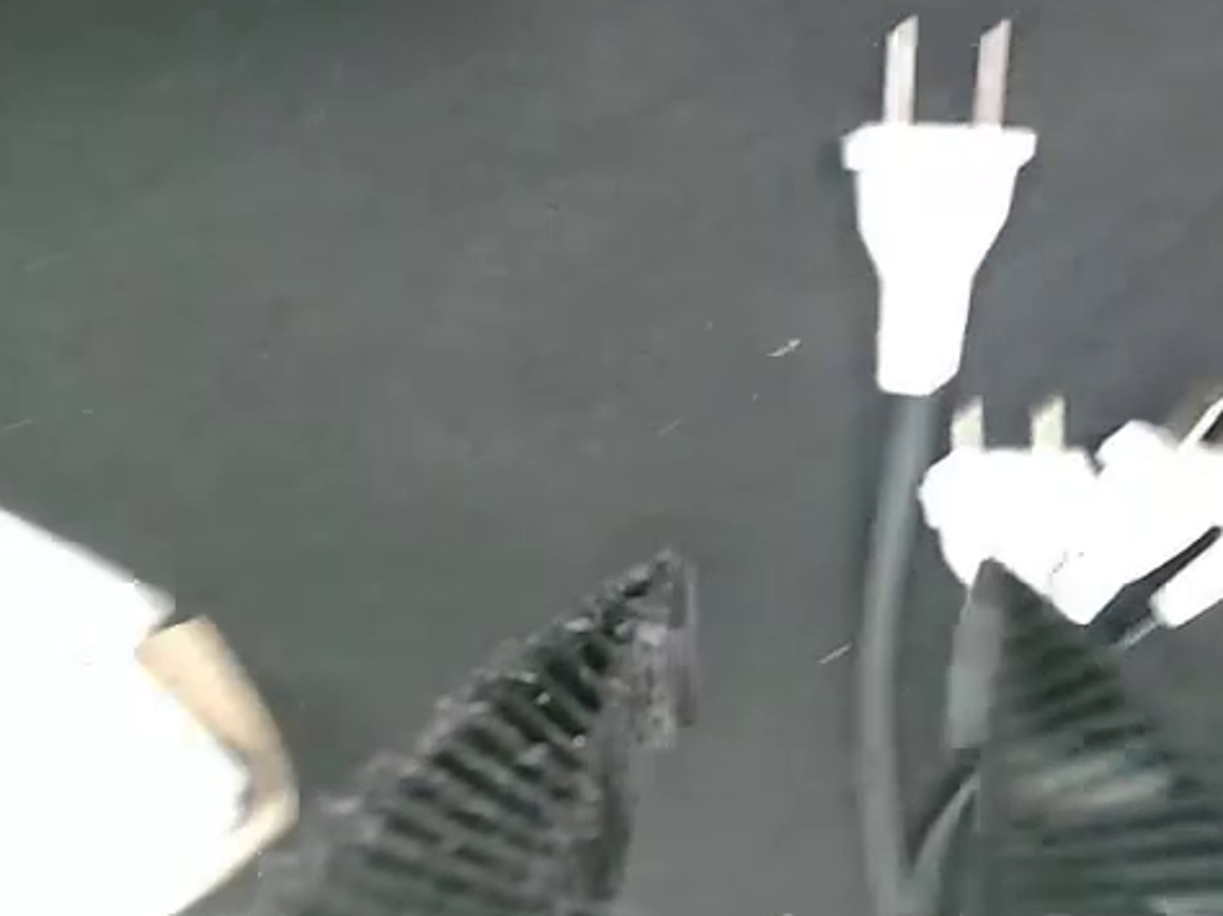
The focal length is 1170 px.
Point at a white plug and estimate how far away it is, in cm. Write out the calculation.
Location: (935, 181)
Edge pixels: (854, 174), (1003, 226)
Size in the image = √((1003 - 854)² + (226 - 174)²) = 158 px
Actual size ≈ 2.4 cm
Depth = focal length · actual size / size in the image = 1170 · 2.4 / 158 = 17.8 cm
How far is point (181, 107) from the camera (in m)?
0.175
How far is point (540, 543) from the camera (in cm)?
21.0
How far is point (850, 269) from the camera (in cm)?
18.6
